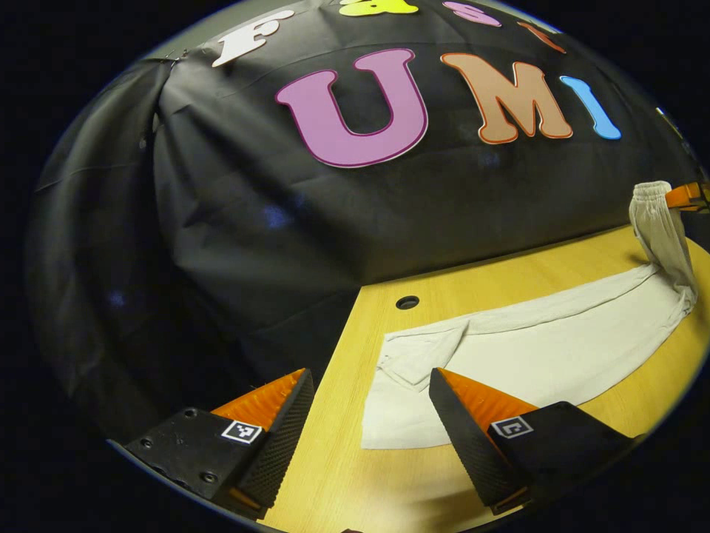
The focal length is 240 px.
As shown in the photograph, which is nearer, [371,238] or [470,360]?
[470,360]

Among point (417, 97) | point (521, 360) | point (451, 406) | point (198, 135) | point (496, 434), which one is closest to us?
point (496, 434)

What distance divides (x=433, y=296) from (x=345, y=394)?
0.298 metres

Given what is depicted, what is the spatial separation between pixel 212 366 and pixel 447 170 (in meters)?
0.855

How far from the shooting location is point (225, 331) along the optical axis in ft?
2.132

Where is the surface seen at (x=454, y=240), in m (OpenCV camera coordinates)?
(0.236, -0.072, 0.526)

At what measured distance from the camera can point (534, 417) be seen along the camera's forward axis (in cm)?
5.4

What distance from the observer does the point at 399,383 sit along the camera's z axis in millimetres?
291

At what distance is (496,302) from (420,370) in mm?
217

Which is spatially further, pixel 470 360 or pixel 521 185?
pixel 521 185

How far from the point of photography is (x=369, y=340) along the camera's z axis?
424mm

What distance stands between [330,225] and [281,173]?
181mm

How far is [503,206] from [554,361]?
0.411 m

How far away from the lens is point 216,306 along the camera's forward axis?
615mm

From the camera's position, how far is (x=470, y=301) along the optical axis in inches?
16.65

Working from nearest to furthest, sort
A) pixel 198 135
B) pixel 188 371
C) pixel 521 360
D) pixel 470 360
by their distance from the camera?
pixel 521 360 < pixel 470 360 < pixel 198 135 < pixel 188 371

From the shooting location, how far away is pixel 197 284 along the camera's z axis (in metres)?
0.589

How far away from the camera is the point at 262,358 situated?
2.275ft

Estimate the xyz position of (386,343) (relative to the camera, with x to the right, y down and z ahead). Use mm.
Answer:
(54, 153, 394)

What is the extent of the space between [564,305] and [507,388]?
200mm

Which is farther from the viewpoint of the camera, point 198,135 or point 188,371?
point 188,371

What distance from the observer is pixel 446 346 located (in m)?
0.316

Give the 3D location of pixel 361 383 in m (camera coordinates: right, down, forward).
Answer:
(0.007, 0.203, 0.323)
